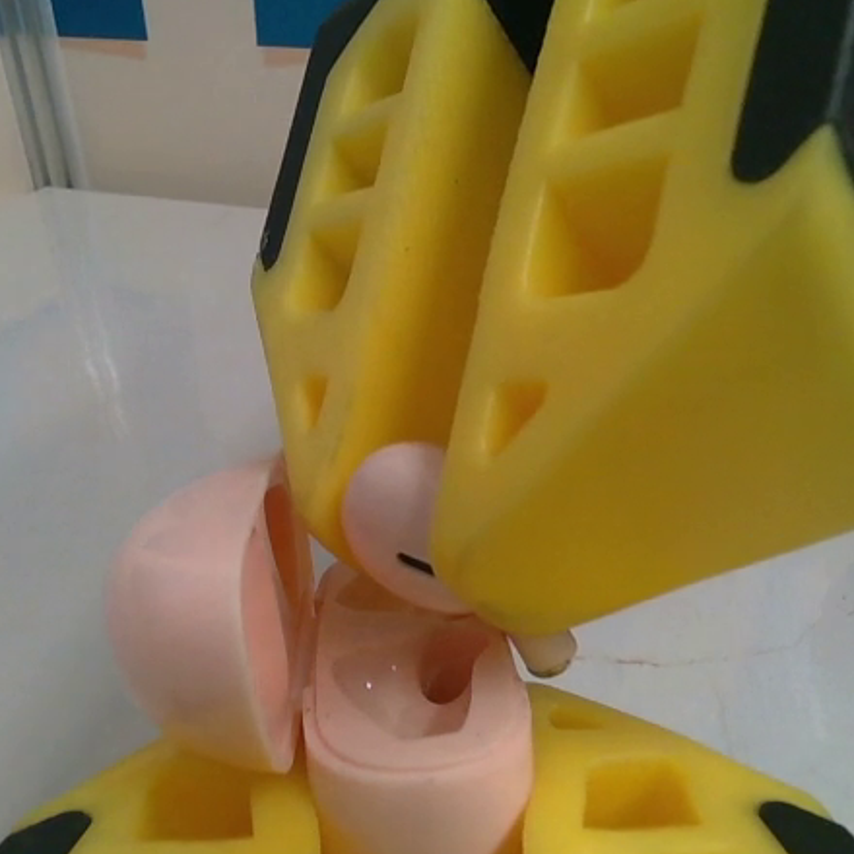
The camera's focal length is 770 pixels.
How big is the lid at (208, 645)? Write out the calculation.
True size ≈ 2.7 cm
Edges: (204, 754), (216, 475)
Size in pixels = √((216 − 204)² + (754 − 475)²) = 279 px
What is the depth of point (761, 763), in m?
0.220
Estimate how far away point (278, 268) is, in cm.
9.0
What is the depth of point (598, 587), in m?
0.061
